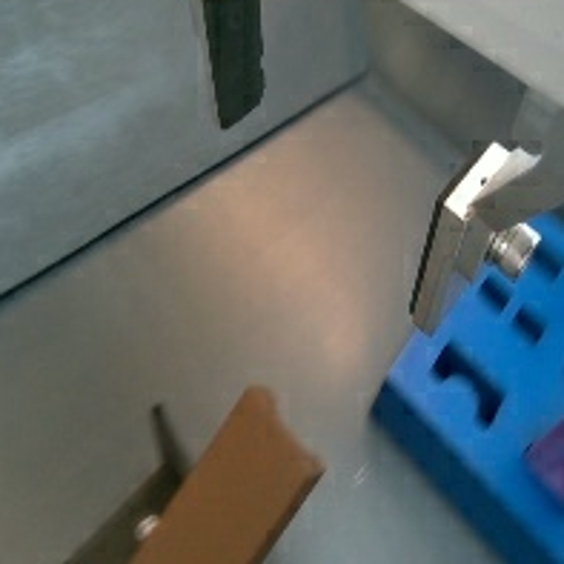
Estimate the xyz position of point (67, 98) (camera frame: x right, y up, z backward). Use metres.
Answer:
(-0.183, 0.118, -0.387)

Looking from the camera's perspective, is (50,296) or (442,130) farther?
(442,130)

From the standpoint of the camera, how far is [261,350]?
37.6 centimetres

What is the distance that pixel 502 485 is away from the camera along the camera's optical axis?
29.1 cm

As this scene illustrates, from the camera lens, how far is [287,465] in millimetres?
215

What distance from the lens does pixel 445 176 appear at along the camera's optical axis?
0.505 meters

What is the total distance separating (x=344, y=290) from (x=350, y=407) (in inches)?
3.49

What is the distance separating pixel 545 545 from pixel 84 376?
1.098 ft

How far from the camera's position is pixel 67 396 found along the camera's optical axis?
339mm

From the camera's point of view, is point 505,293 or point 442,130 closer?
point 505,293

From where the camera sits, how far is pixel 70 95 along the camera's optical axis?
38.8 cm

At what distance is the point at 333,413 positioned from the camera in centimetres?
35.7

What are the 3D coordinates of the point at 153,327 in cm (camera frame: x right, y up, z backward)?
(-10.6, -2.8, -37.4)

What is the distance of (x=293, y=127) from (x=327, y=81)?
7.3 cm

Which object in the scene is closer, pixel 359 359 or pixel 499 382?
pixel 499 382

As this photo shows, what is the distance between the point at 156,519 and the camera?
0.970 ft

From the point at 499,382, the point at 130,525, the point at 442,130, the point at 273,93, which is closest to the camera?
the point at 130,525

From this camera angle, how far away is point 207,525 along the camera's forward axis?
0.225 m

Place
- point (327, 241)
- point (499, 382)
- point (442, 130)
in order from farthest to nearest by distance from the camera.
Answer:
point (442, 130) → point (327, 241) → point (499, 382)

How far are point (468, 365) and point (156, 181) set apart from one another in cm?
30.3

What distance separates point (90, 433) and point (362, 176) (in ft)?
1.069

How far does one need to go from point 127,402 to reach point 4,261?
5.28 inches

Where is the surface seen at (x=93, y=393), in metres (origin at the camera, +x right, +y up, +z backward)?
(-0.142, -0.063, -0.342)
